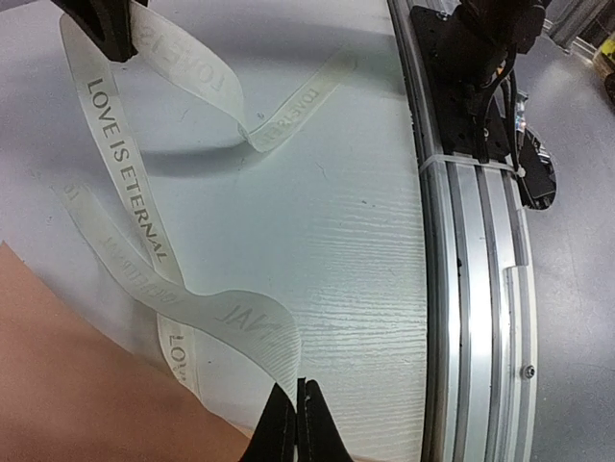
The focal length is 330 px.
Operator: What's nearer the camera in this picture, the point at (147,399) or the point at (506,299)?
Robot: The point at (147,399)
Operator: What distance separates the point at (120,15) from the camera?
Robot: 9.9 cm
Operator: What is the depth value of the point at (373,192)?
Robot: 24.1 cm
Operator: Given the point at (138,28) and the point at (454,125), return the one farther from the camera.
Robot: The point at (454,125)
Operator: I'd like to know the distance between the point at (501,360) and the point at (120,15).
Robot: 30.3 cm
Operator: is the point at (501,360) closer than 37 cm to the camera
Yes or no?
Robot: Yes
